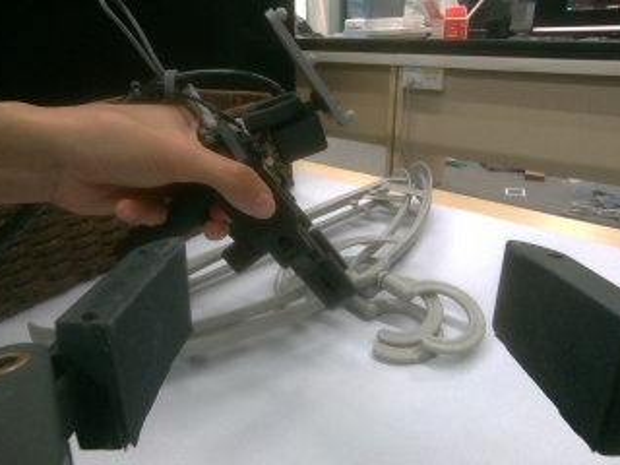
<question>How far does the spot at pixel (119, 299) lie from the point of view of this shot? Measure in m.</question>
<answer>Roughly 0.071 meters from the viewpoint.</answer>
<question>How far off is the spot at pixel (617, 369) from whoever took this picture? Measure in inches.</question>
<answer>It's roughly 2.7 inches from the lens.</answer>
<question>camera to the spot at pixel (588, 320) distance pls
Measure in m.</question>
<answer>Around 0.074 meters.</answer>
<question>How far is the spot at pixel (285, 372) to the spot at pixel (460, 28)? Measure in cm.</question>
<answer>Approximately 183.3 centimeters.</answer>
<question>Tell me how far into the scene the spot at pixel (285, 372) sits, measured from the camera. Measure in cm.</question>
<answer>About 28.5 centimeters from the camera.</answer>
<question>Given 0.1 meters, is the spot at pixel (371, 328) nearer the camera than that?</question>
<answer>No.</answer>
